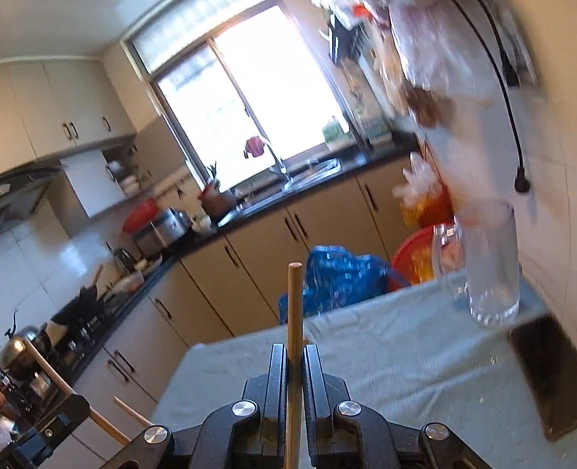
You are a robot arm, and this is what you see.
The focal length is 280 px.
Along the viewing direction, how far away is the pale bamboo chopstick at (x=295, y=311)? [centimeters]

10.6 cm

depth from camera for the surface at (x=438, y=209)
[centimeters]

101.3 cm

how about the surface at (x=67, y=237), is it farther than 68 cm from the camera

yes

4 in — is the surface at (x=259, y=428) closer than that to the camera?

yes

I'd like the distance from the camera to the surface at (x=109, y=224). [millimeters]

1784 mm

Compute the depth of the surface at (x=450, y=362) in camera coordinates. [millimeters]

283 mm

